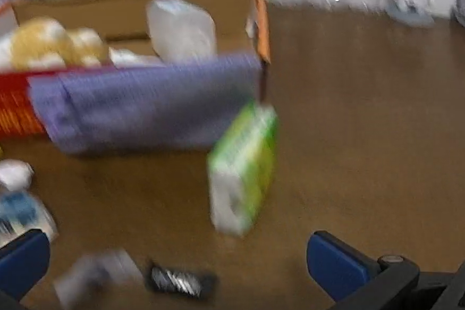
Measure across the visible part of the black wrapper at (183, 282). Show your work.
Real size ≈ 3.7 cm
Edges: (144, 275), (215, 289)
Apparent size = √((215 − 144)² + (289 − 275)²) = 72 px
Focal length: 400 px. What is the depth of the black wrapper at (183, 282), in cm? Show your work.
Distance = focal length × real size ÷ apparent size = 400 × 3.7 ÷ 72 = 20.6 cm
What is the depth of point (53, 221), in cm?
24.2
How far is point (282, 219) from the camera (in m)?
0.231
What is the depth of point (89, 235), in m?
0.234
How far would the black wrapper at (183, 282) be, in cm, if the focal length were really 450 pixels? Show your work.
Distance = focal length × real size ÷ apparent size = 450 × 3.7 ÷ 72 = 23.1 cm
